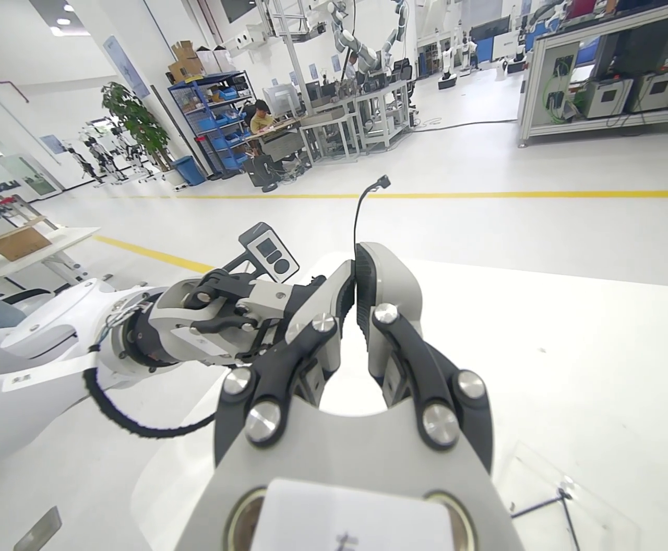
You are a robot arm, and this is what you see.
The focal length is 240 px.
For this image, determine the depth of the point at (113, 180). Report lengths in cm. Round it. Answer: I'd estimate 564 cm.
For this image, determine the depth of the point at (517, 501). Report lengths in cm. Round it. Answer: I'd estimate 25 cm.
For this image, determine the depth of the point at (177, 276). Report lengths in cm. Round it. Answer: I'd estimate 215 cm.
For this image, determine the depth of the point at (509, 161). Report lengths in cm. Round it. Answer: I'd estimate 243 cm.
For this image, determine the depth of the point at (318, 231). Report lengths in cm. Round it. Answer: I'd estimate 222 cm.
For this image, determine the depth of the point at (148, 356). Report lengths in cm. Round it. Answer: I'd estimate 19 cm.
